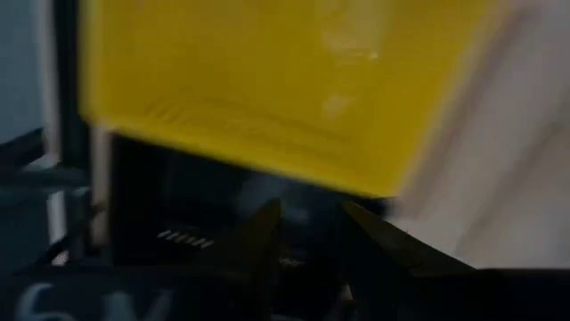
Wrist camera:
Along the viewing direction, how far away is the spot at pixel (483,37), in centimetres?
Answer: 21cm
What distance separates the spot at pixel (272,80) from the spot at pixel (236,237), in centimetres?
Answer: 15cm
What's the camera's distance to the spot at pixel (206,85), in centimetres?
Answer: 20cm
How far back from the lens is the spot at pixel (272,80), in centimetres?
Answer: 20cm
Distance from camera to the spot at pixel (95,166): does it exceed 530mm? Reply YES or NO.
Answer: NO
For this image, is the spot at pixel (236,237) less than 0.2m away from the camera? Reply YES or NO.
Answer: YES
